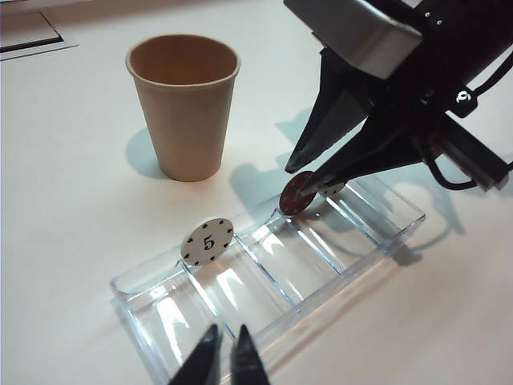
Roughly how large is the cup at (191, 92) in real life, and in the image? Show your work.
Physical size ≈ 10.4 cm
Endpoints: (173, 35), (217, 169)
Size in pixels = sqrt((217 - 173)^2 + (169 - 35)^2) = 141 px
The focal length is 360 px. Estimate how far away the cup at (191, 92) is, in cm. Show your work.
Distance = focal length * physical size / size in pixels = 360 * 10.4 / 141 = 26.6 cm
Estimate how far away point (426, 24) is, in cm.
20.0
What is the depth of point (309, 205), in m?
0.291
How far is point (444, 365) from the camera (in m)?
0.216
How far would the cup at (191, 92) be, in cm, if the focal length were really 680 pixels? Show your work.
Distance = focal length * physical size / size in pixels = 680 * 10.4 / 141 = 50.2 cm
